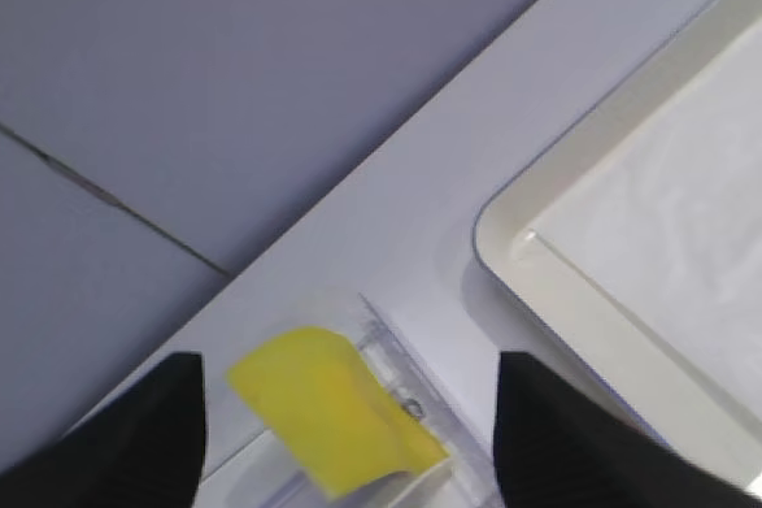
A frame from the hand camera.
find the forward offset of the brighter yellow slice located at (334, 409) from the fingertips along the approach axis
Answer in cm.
Approximately 11.5 cm.
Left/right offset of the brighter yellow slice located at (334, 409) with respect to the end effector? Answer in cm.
Roughly 0.6 cm to the left.
